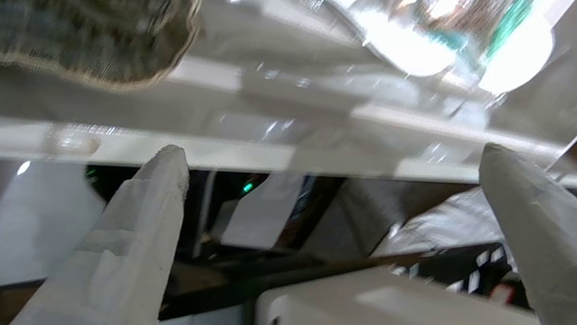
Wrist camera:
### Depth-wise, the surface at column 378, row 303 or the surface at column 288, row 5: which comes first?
surface at column 378, row 303

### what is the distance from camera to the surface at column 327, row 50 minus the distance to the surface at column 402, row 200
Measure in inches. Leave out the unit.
-28

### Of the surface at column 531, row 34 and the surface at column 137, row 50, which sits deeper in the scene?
surface at column 531, row 34

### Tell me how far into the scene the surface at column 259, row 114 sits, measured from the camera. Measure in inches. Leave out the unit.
10

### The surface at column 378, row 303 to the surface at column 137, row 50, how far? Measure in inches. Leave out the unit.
11

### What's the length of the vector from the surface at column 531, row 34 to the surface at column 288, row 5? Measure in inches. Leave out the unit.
16

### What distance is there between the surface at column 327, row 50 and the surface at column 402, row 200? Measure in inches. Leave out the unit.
32

